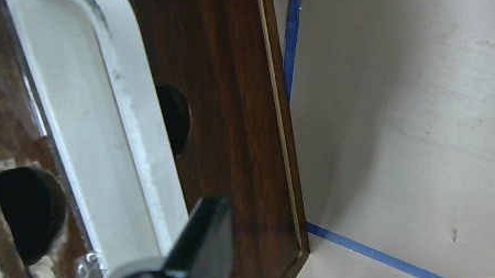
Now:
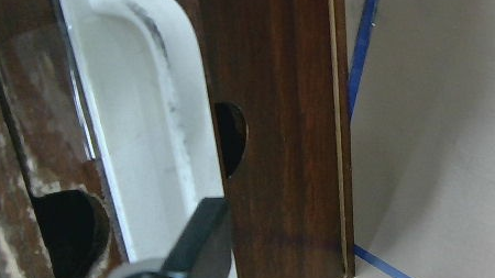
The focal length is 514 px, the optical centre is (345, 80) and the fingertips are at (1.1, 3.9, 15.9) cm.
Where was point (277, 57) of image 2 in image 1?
[212, 42]
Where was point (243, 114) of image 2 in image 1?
[184, 96]
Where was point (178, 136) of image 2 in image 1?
[125, 102]
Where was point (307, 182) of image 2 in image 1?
[253, 162]
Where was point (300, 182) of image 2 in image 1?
[247, 162]
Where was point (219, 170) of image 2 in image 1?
[167, 140]
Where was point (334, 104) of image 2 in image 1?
[272, 86]
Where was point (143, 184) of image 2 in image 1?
[95, 158]
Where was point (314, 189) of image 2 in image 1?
[261, 169]
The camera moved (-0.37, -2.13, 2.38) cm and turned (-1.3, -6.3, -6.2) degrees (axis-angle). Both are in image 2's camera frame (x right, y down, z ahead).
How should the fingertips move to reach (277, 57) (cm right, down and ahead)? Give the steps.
Match in image 1: (212, 42)
Lens distortion: small
Without the rotation = (212, 42) rotated by (1.3, 6.3, 6.2) degrees = (276, 20)
Shift in y = 20 - 57 = -37 px
Pixels from centre = 20 - 80 = -60 px
Depth = (focal length * move down - pixels from centre * move ahead) / shift = (514 * (-2.13) - (-60) * 2.38) / (-37) = (-1094.82 - (-142.8)) / (-37) = -952.02 / (-37) = 25.7 cm
Right of the camera = (x - centre x) * depth / focal length = (277 - 345) * 25.7 / 514 = -3.4 cm
Down from the camera = (y - centre y) * depth / focal length = (57 - 80) * 25.7 / 514 = -1.2 cm
Offset = (right, down, depth) - fingertips = (-3.4, -1.2, 25.7) - (1.1, 3.9, 15.9) = (-4.5, -5.1, 9.8) cm
If I closed now, would that point be between the fingertips? no
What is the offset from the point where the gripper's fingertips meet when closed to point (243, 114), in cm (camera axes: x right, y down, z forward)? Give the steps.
Match in image 1: (184, 96)
Lens distortion: small
Without the rotation = (184, 96) rotated by (1.3, 6.3, 6.2) degrees = (244, 70)
Shift in y = 70 - 114 = -44 px
Pixels from centre = 70 - 80 = -10 px
Depth = (focal length * move down - pixels from centre * move ahead) / shift = (514 * (-2.13) - (-10) * 2.38) / (-44) = (-1094.82 - (-23.8)) / (-44) = -1071.02 / (-44) = 24.3 cm
Right of the camera = (x - centre x) * depth / focal length = (243 - 345) * 24.3 / 514 = -4.8 cm
Down from the camera = (y - centre y) * depth / focal length = (114 - 80) * 24.3 / 514 = 1.6 cm
Offset = (right, down, depth) - fingertips = (-4.8, 1.6, 24.3) - (1.1, 3.9, 15.9) = (-5.9, -2.3, 8.4) cm
If I closed now, would that point be between the fingertips? no
